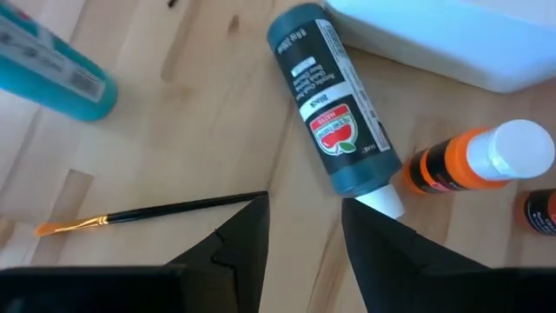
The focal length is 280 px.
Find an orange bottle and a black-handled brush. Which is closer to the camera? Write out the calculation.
Orange bottle: at (469, 161), depth: about 14.3 cm
Black-handled brush: at (165, 211), depth: about 22.2 cm
Compare the depths: 14.3 < 22.2
Closer to the camera: orange bottle
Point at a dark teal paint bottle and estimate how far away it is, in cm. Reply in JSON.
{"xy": [334, 113], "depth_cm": 18.3}
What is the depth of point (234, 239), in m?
0.071
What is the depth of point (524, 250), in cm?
20.9
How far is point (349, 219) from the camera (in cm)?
9.6
